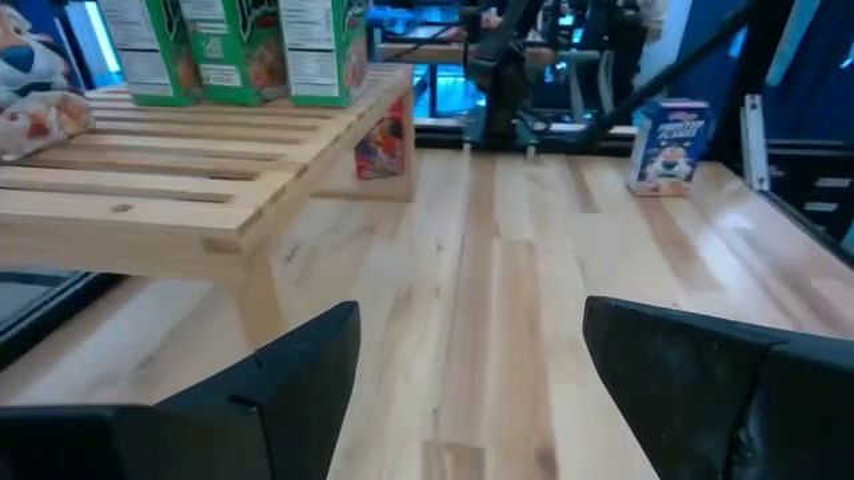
> Which is closer: the blue cereal box near 671,140, the green cereal box near 147,26?
I'd say the green cereal box.
> How much is the width of the blue cereal box near 671,140 in cm? Round it.
That'd be about 8 cm.
> wondering how long the blue cereal box near 671,140 is
(in cm) Round it.
I'd put the blue cereal box near 671,140 at 13 cm.
